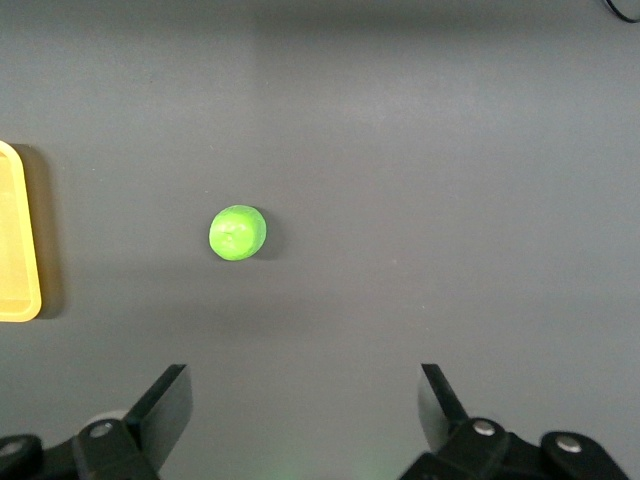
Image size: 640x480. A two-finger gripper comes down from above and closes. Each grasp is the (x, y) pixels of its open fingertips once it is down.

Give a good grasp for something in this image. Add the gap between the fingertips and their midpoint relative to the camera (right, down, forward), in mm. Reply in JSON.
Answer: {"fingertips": [[215, 207], [261, 255]], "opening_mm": 90, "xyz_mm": [-115, -13, 530]}

